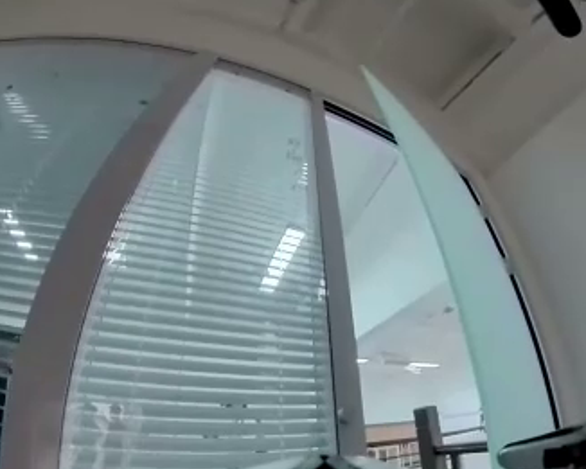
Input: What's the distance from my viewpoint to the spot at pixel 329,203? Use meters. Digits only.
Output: 0.677
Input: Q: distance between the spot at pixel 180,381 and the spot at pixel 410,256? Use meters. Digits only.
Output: 2.287
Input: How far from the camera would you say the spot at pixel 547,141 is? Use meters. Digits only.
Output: 1.216
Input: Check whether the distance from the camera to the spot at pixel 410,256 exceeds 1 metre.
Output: Yes.
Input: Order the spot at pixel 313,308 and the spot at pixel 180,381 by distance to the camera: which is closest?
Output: spot at pixel 180,381
